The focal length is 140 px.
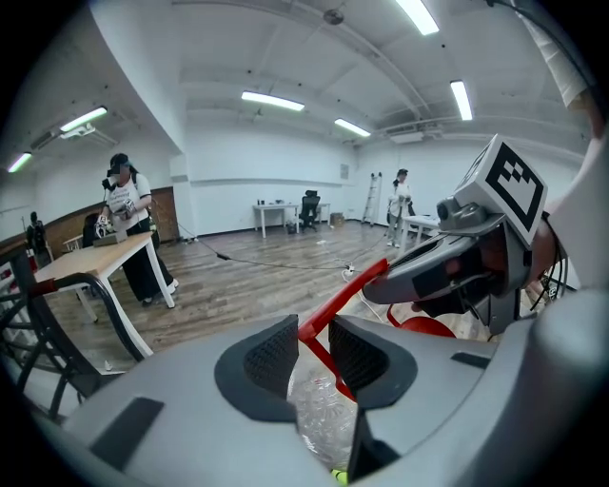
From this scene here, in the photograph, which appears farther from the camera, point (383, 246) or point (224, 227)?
point (224, 227)

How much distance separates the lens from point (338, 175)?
5112 mm

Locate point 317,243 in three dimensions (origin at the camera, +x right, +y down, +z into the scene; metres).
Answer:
(0.151, -0.014, 3.127)

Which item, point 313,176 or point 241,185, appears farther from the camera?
point 313,176

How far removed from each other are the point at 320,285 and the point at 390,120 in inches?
196.55

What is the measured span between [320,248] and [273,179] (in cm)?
267.5

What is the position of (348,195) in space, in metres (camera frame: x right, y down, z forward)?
(1.581, -1.996, 5.699)

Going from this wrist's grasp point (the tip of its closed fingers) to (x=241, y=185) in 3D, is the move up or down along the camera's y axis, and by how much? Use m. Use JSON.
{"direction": "up", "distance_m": 1.650}

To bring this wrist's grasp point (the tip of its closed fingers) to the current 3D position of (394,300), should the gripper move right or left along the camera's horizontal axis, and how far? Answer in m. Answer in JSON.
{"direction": "right", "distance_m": 0.069}

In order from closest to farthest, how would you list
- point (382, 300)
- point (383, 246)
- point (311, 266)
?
point (382, 300), point (311, 266), point (383, 246)

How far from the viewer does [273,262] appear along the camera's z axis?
2188 mm

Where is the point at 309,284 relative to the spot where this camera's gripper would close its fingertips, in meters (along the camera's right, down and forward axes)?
(-0.016, 0.423, 1.521)

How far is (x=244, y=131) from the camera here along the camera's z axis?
10.236 feet

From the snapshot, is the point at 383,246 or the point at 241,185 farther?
the point at 241,185

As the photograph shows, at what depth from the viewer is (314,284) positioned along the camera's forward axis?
5.356ft

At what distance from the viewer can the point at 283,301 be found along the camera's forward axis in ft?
4.390

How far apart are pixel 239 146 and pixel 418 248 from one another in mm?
4497

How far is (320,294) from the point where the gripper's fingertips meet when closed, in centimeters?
143.9

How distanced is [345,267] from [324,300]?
79.0 centimetres

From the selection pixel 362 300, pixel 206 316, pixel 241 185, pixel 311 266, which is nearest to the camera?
pixel 206 316

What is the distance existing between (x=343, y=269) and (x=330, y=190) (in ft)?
13.023

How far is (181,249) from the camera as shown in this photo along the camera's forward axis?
2.553 metres

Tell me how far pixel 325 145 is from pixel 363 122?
146.1cm

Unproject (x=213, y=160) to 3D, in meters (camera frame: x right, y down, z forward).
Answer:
(-2.477, -2.142, 2.996)

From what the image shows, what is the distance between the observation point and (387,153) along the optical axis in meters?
4.156

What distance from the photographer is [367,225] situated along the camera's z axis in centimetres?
509.3

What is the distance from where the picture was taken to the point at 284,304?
4.246 feet
